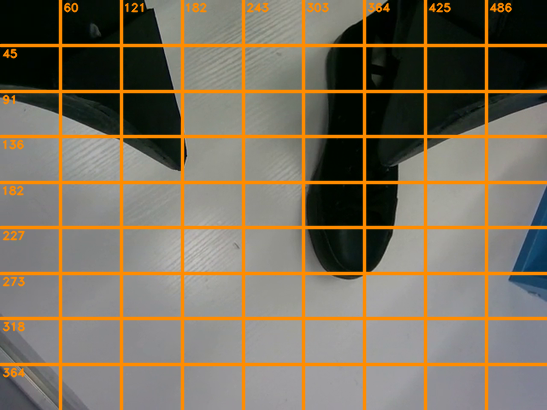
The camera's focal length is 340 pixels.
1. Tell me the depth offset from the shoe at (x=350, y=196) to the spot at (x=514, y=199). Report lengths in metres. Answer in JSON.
{"answer_m": 0.088}
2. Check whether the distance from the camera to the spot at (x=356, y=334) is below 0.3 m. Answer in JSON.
{"answer": false}
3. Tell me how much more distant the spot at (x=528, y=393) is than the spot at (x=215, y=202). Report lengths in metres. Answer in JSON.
{"answer_m": 0.078}
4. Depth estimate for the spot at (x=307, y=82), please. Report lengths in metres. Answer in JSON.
{"answer_m": 0.343}
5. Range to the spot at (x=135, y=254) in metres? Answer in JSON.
{"answer_m": 0.310}
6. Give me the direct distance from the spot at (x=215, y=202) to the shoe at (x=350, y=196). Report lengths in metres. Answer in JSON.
{"answer_m": 0.126}
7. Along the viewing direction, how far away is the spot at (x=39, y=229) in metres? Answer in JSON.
{"answer_m": 0.293}
